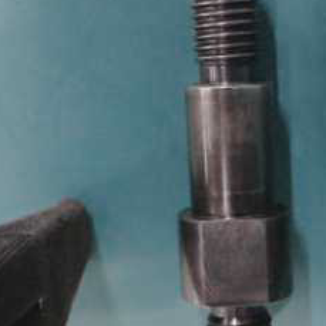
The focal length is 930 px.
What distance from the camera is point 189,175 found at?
149 mm

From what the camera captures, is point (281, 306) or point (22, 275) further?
point (281, 306)

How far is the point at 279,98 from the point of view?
149mm

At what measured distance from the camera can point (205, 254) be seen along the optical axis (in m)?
0.144

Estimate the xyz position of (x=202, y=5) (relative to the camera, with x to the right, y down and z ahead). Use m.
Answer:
(0.006, -0.024, 0.139)

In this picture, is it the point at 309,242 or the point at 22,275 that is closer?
the point at 22,275

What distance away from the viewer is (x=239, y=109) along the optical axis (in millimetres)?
140

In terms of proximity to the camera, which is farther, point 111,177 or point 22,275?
point 111,177

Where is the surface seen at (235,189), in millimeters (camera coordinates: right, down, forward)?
(11, 4, 143)

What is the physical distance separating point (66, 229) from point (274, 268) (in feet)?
0.120

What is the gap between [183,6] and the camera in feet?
0.483

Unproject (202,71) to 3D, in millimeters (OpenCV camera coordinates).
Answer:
(6, -14, 143)

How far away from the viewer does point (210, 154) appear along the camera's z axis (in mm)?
142

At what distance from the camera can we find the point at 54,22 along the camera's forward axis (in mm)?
150

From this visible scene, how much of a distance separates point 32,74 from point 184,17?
0.026 meters

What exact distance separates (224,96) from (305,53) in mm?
17

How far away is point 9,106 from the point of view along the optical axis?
0.505ft

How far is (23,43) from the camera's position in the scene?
151mm

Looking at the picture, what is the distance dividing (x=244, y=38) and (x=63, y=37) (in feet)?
0.098

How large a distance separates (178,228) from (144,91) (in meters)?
0.023
